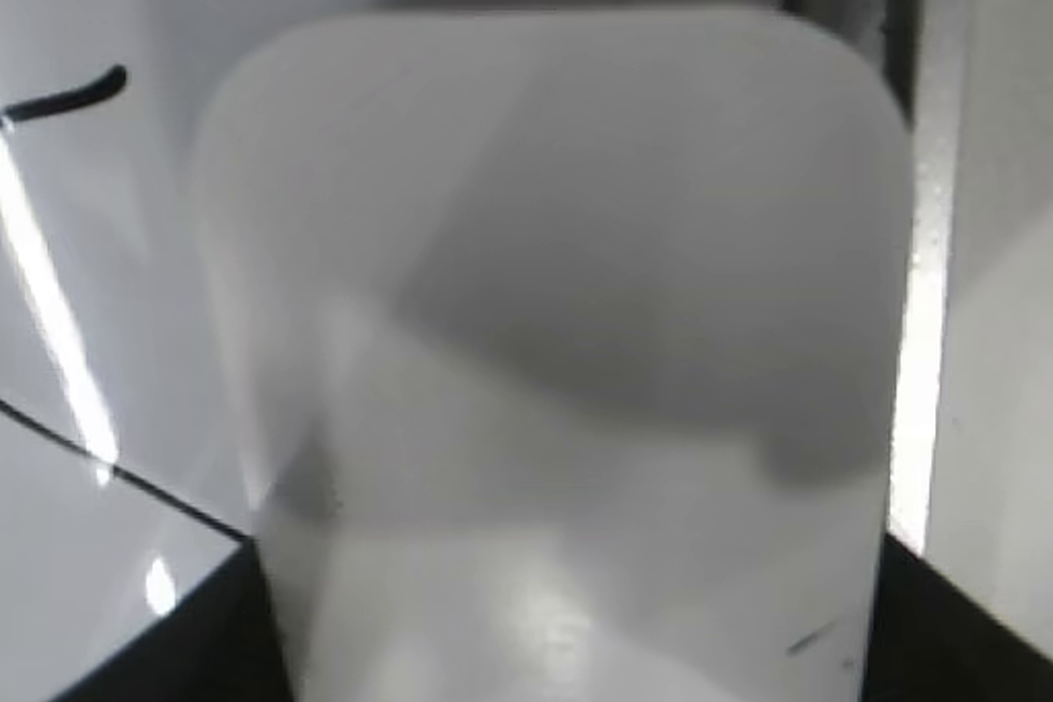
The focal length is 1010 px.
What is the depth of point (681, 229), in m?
0.082
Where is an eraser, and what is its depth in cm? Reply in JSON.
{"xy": [553, 437], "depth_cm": 9.0}
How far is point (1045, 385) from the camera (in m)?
0.128
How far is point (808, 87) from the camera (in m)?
0.077
